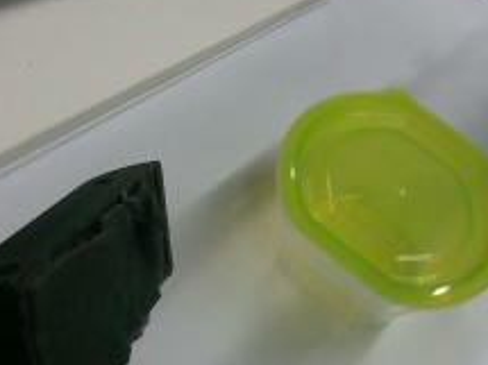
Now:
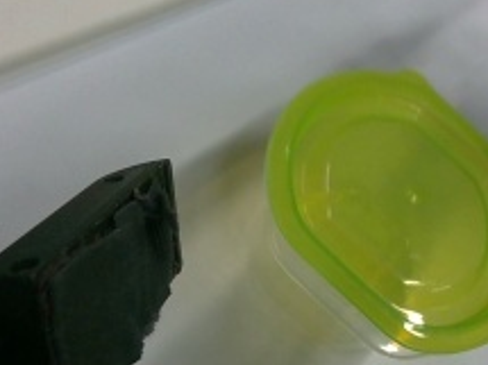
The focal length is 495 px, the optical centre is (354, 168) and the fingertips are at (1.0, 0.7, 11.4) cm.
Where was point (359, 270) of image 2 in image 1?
[363, 252]
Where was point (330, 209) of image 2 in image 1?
[333, 205]
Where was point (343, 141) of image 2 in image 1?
[340, 152]
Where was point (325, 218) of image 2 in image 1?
[330, 212]
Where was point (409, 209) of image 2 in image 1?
[400, 200]
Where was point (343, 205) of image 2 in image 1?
[344, 201]
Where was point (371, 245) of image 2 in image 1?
[371, 233]
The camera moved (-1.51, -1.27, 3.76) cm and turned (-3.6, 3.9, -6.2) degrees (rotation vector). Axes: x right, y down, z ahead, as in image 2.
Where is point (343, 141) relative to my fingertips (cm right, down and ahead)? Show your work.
Match in image 1: (340, 152)
Lens distortion: small
Corrected for the turn = (340, 152) rotated by (3.6, -3.9, 6.2) degrees = (310, 117)
Parallax in x = 310 − 343 = -33 px
Pixels from centre = 310 − 354 = -44 px
Depth = (focal length × move right − pixels from centre × move ahead) ÷ parallax = (495 × (-1.51) − (-44) × 3.76) ÷ (-33) = (-747.45 − (-165.44)) ÷ (-33) = -582.01 ÷ (-33) = 17.6 cm
Right of the camera = (x − centre x) × depth ÷ focal length = (343 − 354) × 17.6 ÷ 495 = -0.4 cm
Down from the camera = (y − centre y) × depth ÷ focal length = (141 − 168) × 17.6 ÷ 495 = -1.0 cm
Offset = (right, down, depth) − fingertips = (-0.4, -1.0, 17.6) − (1.0, 0.7, 11.4) = (-1.4, -1.7, 6.2) cm
Would the fingertips close on that exact spot? no
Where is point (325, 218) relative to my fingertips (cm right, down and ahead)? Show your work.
Match in image 1: (330, 212)
Lens distortion: small
Corrected for the turn = (330, 212) rotated by (3.6, -3.9, 6.2) degrees = (293, 176)
Parallax in y = 176 − 218 = -42 px
Pixels from centre = 176 − 168 = 8 px
Depth = (focal length × move down − pixels from centre × move ahead) ÷ parallax = (495 × (-1.27) − 8 × 3.76) ÷ (-42) = (-628.65 − 30.08) ÷ (-42) = -658.73 ÷ (-42) = 15.7 cm
Right of the camera = (x − centre x) × depth ÷ focal length = (325 − 354) × 15.7 ÷ 495 = -0.9 cm
Down from the camera = (y − centre y) × depth ÷ focal length = (218 − 168) × 15.7 ÷ 495 = 1.6 cm
Offset = (right, down, depth) − fingertips = (-0.9, 1.6, 15.7) − (1.0, 0.7, 11.4) = (-1.9, 0.9, 4.3) cm
Would the fingertips close on that exact spot? no
